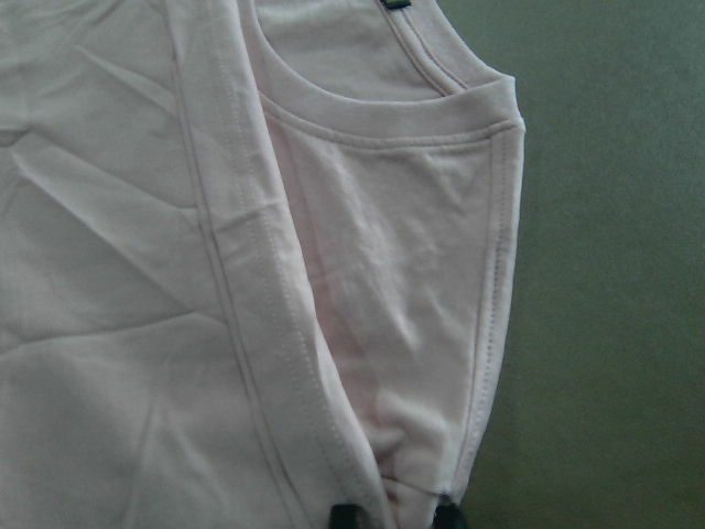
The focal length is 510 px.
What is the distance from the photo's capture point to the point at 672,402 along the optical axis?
159 millimetres

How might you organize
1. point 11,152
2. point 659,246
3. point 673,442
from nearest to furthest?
point 673,442 → point 659,246 → point 11,152

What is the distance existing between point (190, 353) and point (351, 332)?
0.055 metres

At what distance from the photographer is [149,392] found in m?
0.168

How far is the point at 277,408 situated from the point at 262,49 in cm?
14.7

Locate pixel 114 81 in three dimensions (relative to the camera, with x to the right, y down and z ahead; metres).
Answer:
(-0.100, -0.076, 0.213)

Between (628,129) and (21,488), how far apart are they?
0.245 meters

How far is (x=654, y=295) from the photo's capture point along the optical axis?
0.171 m

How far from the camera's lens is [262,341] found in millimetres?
172

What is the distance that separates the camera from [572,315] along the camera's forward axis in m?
0.171

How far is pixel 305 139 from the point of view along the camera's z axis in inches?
7.82

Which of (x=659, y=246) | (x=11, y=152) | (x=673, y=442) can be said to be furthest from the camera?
(x=11, y=152)

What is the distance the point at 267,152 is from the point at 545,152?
10.6 cm

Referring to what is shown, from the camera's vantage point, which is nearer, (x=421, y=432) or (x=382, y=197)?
(x=421, y=432)

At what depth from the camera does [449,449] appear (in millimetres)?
156

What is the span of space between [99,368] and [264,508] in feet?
0.237

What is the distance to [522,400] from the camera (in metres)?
0.162

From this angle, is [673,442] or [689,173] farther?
[689,173]

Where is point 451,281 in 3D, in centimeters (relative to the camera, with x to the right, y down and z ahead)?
(3.4, 0.6, 17.6)

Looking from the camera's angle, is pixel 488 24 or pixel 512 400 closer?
pixel 512 400

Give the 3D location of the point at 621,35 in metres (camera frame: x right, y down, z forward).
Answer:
(0.110, -0.094, 0.209)

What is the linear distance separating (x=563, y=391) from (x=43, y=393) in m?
0.170

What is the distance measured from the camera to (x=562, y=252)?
17.8 centimetres
